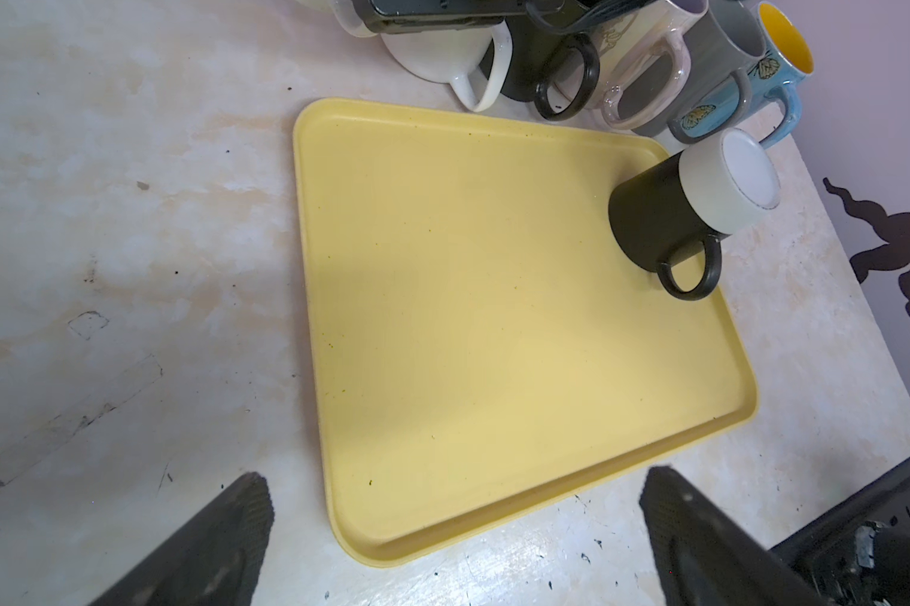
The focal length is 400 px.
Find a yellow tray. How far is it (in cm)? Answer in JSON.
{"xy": [514, 367], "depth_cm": 28.3}
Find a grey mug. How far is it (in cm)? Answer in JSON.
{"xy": [725, 40], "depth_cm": 33.9}
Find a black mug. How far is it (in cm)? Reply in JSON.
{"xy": [541, 51], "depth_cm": 32.7}
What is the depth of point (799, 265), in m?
0.495
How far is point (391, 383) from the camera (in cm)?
24.4
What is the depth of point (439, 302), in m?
0.274
